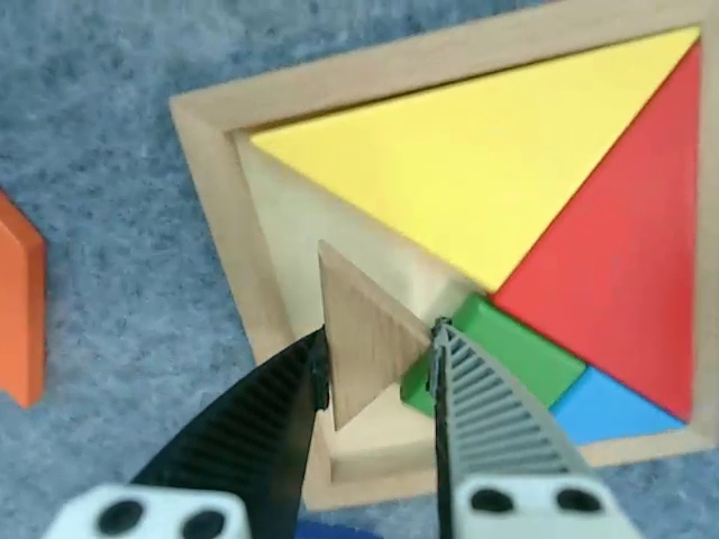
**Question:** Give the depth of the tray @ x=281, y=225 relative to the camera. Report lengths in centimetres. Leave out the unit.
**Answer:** 12.6

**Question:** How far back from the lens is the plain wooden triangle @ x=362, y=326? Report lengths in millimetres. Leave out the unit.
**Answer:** 112

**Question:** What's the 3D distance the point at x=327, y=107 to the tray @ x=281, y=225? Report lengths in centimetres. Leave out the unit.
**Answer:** 3.1

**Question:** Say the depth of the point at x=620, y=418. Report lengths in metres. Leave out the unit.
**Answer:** 0.136

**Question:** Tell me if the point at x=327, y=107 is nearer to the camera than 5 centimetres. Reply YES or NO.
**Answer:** NO

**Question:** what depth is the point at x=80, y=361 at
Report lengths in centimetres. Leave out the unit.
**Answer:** 14.4

